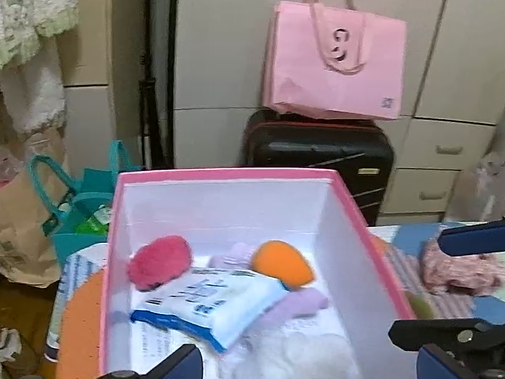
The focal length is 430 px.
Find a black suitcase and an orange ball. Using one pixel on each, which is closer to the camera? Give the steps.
Black suitcase: pixel (356, 148), depth ~ 96.6 cm
Orange ball: pixel (276, 259), depth ~ 34.8 cm
Comparison: 34.8 < 96.6
Answer: orange ball
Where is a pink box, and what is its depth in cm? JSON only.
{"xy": [220, 207], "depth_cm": 39.9}
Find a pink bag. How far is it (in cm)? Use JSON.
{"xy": [333, 63], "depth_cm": 90.4}
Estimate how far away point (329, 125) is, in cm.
98.8
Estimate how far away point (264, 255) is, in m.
0.348
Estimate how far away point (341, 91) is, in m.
0.929
